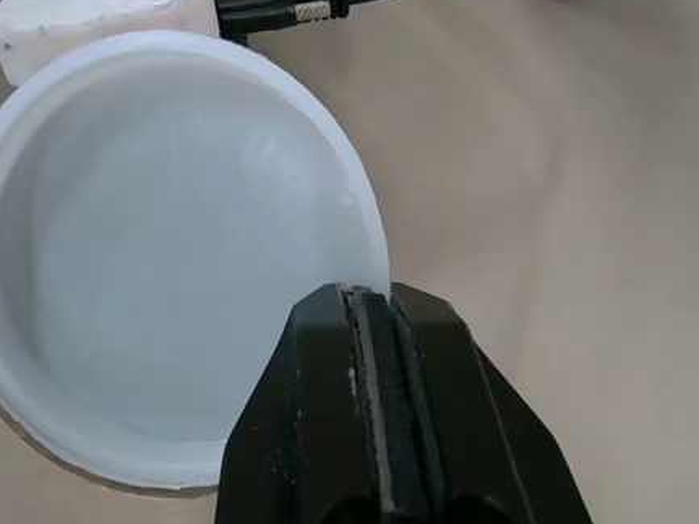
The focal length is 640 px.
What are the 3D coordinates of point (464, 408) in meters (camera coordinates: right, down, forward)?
(0.011, 0.015, 0.065)

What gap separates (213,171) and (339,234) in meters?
0.023

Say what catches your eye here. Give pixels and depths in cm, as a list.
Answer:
- white lid (156, 258): 10.2 cm

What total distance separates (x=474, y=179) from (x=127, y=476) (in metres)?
0.196

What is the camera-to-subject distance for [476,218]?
257 mm

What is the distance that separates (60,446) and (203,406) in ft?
0.072

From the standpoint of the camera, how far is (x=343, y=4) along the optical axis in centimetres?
15.1

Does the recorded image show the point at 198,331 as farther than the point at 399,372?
Yes

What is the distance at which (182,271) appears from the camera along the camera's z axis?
0.338 feet

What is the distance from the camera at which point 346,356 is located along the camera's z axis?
7.0cm

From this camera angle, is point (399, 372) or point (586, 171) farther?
point (586, 171)

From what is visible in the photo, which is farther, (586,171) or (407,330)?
(586,171)

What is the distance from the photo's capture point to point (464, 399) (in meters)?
0.066

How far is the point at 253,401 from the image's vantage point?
67mm

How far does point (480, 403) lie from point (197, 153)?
0.061m

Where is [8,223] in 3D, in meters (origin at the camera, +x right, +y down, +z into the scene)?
(-0.051, -0.006, 0.092)

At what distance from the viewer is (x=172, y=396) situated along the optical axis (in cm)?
10.1

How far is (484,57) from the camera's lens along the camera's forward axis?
0.265m
